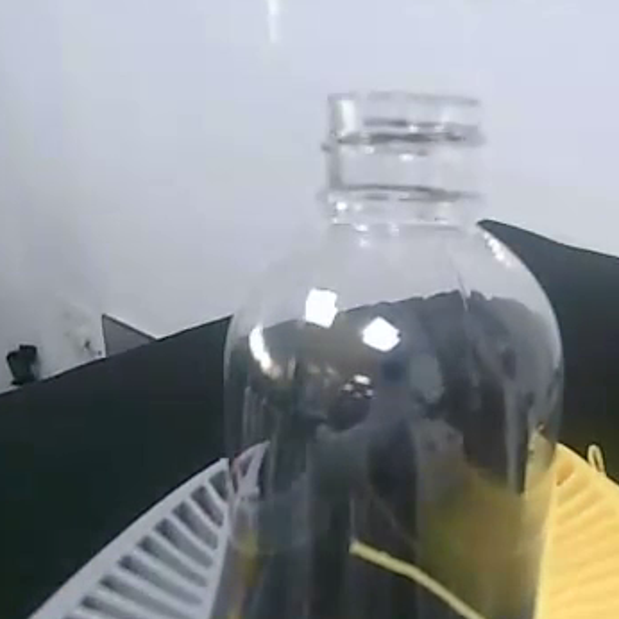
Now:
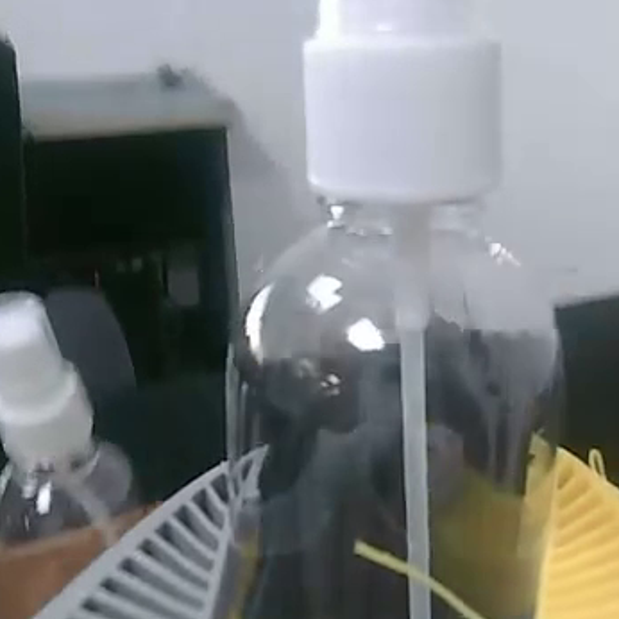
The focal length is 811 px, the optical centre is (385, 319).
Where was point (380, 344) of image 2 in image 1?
moved
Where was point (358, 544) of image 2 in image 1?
moved
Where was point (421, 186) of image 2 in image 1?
moved
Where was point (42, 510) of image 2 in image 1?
out of view
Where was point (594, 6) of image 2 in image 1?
[221, 25]
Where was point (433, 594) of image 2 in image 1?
moved
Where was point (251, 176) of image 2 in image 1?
out of view
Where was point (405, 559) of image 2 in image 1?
moved
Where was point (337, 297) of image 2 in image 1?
moved
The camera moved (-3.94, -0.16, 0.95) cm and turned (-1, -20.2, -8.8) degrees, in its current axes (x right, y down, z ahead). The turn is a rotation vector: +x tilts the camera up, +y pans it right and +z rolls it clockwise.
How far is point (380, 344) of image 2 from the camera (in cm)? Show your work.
In image 1: it moved, so can't triangulate
Estimated depth ≈ 8.9 cm
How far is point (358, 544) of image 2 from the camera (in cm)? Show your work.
In image 1: it moved, so can't triangulate
Estimated depth ≈ 9.2 cm
